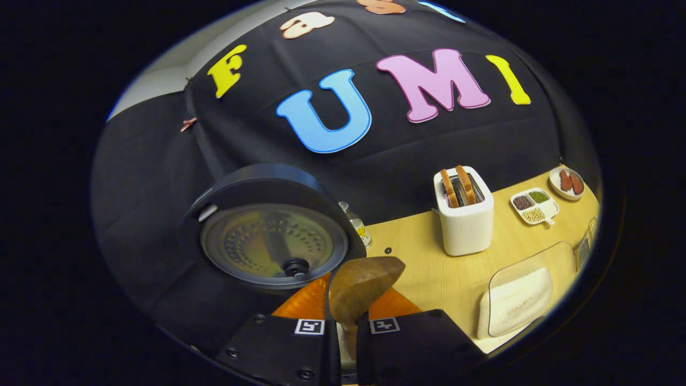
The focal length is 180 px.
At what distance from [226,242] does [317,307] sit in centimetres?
15.4

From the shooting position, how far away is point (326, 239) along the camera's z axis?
0.214 meters

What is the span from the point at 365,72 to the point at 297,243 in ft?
2.000

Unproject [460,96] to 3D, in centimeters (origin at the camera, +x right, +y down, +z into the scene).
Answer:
(40.5, -39.9, 39.3)

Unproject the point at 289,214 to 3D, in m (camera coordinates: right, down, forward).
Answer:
(-0.055, 0.019, 0.166)

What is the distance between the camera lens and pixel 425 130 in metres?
0.498

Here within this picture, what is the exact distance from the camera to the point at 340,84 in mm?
471

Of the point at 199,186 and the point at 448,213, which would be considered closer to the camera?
the point at 448,213

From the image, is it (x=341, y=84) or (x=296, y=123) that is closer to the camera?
(x=341, y=84)

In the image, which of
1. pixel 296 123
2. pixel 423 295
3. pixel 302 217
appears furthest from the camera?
pixel 296 123

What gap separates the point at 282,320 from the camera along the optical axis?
62 millimetres

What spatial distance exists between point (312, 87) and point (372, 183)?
46.3cm

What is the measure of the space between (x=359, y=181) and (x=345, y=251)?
434 millimetres

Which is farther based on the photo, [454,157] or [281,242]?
[454,157]

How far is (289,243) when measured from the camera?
200 mm

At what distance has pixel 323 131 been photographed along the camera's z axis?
565mm

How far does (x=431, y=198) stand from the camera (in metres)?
0.618

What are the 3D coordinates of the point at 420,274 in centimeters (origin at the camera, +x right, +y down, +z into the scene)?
(19.0, 21.8, 35.8)

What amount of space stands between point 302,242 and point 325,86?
0.575 meters

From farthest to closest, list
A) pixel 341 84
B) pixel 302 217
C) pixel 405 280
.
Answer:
pixel 341 84
pixel 405 280
pixel 302 217

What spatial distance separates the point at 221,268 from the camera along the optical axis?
0.183m

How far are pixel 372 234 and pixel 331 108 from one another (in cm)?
53.4

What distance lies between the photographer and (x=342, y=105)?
517 mm
